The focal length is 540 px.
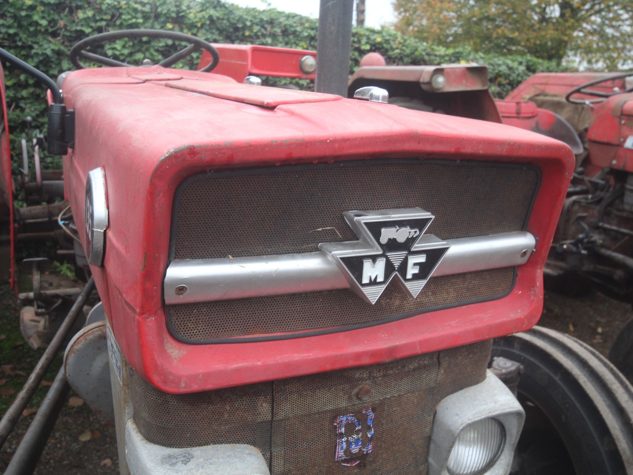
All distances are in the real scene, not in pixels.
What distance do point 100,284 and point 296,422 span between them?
1.80 feet

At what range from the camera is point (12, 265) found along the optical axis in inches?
100

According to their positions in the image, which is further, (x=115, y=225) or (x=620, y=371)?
(x=620, y=371)

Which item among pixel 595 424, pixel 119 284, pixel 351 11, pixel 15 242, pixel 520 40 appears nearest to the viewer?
pixel 119 284

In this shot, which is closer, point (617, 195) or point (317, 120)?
point (317, 120)

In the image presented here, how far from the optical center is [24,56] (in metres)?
4.87

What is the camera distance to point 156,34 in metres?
2.31

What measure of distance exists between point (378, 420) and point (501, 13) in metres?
13.3

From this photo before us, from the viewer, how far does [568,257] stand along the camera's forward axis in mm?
3316

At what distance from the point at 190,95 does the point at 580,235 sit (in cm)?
261

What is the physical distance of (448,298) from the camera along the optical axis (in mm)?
1292

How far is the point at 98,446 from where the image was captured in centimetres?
243

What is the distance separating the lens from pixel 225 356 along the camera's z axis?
103cm

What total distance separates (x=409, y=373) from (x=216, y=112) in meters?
0.73

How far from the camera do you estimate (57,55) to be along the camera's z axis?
16.2ft

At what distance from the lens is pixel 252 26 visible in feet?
19.9

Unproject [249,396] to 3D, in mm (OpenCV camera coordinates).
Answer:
(-137, 325, 1103)

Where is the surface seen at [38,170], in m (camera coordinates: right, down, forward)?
(-1.49, -0.36, 2.92)

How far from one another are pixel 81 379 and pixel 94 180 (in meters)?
0.63

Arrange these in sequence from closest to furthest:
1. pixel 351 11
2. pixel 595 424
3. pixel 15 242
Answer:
1. pixel 595 424
2. pixel 351 11
3. pixel 15 242

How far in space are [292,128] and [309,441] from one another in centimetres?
67

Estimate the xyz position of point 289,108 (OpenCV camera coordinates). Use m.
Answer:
(-0.06, -0.27, 1.13)
